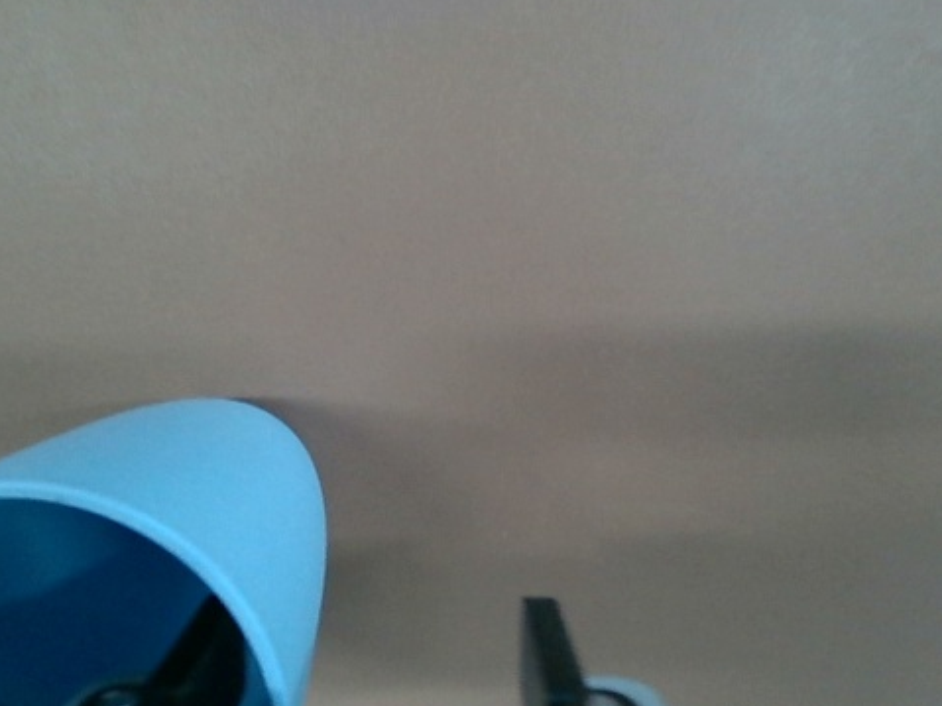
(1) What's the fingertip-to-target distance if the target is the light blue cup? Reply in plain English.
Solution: Right now, the light blue cup is 3.4 inches from the gripper tips.
